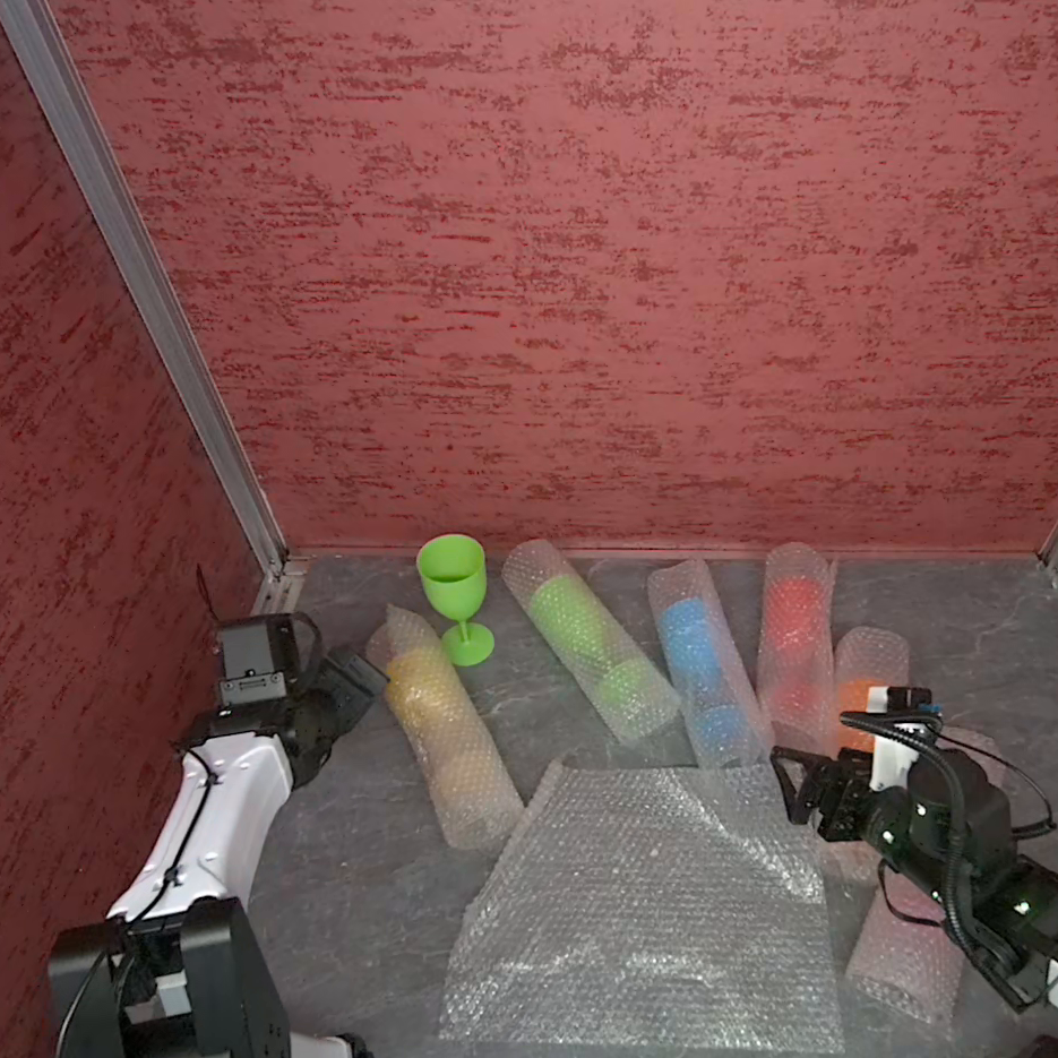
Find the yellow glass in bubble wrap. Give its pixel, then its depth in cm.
(473, 783), 89.6 cm
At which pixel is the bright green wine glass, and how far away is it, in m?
(454, 567), 1.043 m
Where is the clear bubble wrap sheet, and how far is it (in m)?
(616, 886), 0.906 m
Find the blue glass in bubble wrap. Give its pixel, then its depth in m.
(720, 702), 0.976 m
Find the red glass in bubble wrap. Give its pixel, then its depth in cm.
(796, 641), 103.9 cm
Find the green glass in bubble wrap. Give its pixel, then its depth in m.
(626, 695), 0.984 m
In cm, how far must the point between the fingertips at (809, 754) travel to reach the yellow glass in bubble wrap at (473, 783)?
36.2
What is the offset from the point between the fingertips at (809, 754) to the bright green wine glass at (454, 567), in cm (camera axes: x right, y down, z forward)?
-40.0, -20.3, 23.7
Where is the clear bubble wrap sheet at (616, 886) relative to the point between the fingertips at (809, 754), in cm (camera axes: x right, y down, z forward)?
-19.2, 16.1, 10.0
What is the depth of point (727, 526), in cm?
122.5
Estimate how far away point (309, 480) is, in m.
1.164
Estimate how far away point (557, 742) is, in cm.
102.8
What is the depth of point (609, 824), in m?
0.950
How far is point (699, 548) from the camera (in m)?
1.266
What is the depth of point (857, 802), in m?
0.708
